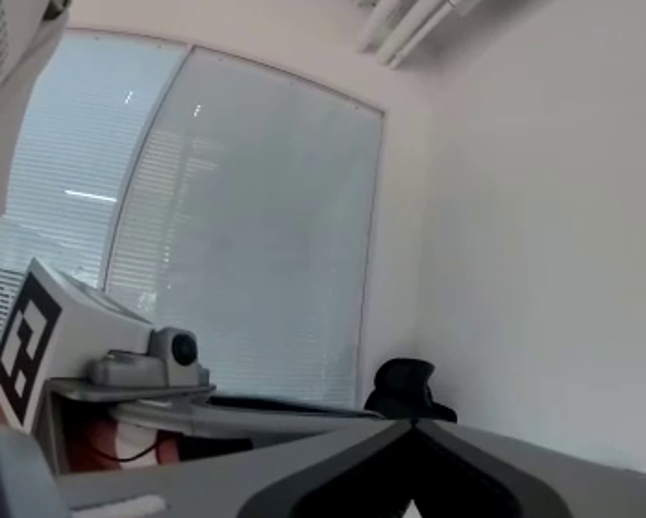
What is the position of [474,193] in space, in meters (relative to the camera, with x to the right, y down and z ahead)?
(0.635, -0.300, 1.070)

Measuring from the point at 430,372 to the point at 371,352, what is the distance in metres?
0.402

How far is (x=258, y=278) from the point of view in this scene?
118.0cm

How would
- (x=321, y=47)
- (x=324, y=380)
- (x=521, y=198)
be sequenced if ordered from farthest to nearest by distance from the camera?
1. (x=321, y=47)
2. (x=324, y=380)
3. (x=521, y=198)

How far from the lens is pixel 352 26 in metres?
1.495

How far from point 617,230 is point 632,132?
300 millimetres

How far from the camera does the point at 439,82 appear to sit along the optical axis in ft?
5.017

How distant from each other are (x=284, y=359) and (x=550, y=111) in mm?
1419

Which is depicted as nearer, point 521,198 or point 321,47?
point 521,198

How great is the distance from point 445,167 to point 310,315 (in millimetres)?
996

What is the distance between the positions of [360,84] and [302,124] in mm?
451

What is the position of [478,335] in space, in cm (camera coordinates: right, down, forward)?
(57.7, 29.3, 91.7)

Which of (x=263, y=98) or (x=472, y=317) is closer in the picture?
(x=472, y=317)

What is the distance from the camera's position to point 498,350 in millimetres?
805

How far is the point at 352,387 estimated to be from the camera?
121.0 cm

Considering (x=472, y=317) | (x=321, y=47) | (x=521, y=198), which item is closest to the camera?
(x=521, y=198)

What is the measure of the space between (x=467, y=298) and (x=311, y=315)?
0.665 m

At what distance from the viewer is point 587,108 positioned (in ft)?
1.889

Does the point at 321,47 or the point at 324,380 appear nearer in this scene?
the point at 324,380

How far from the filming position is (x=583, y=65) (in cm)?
58.2

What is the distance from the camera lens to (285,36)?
1.366 metres

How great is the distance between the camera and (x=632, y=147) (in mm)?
433

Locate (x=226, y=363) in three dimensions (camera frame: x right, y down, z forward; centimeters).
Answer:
(-39.5, 40.2, 109.8)
